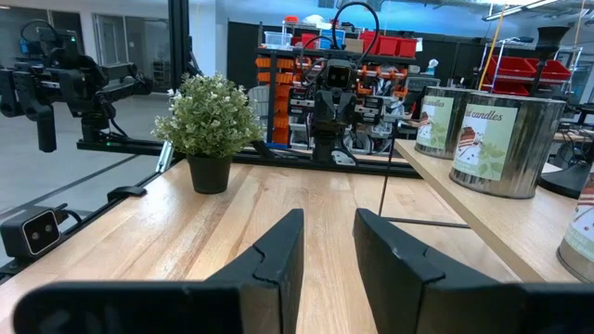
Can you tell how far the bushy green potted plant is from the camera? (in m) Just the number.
0.502
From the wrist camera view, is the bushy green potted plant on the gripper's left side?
yes
